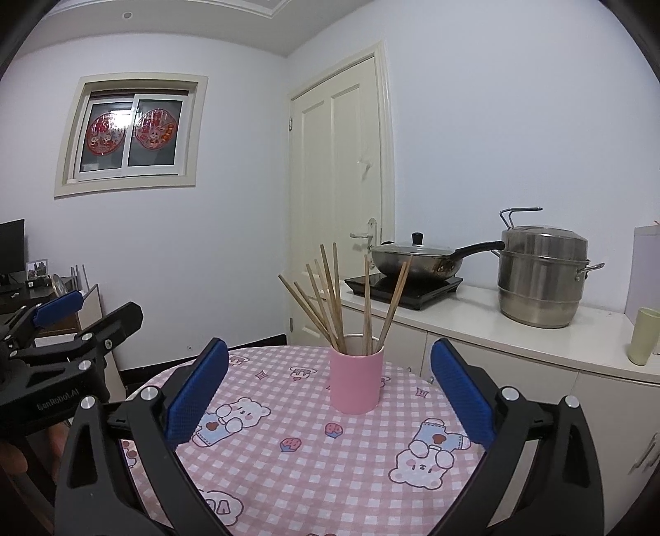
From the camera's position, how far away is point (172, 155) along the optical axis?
4.464 ft

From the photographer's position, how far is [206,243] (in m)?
1.545

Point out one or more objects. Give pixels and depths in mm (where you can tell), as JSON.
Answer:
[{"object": "white counter", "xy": [474, 318], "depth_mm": 562}, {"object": "black cooker", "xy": [412, 295], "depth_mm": 651}, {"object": "pink cup", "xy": [357, 382], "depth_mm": 336}, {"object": "pink checked cloth", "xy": [309, 474], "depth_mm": 229}, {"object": "steel steamer pot", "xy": [540, 276], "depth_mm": 434}, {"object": "pale green cup", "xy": [644, 336]}]

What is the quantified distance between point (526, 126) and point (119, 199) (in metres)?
2.076

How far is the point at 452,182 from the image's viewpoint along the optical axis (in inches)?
35.81

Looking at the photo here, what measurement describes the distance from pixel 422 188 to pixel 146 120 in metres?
1.777

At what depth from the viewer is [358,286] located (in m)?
0.769

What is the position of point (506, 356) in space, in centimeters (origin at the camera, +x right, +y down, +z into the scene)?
(35.7, 17.7, 40.0)

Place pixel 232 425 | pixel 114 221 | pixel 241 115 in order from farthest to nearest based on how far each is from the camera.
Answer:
pixel 241 115, pixel 114 221, pixel 232 425

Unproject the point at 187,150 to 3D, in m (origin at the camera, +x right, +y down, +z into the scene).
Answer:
(-0.940, -0.789, 1.374)

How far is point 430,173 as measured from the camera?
0.978 m

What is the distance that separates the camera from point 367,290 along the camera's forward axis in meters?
0.416

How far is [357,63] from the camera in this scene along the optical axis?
116.1cm

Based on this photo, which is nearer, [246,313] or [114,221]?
[114,221]

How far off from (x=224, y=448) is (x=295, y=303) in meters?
1.606

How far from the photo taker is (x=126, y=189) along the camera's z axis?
45.11 inches

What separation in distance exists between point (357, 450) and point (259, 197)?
5.688ft

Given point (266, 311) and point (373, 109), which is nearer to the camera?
point (373, 109)
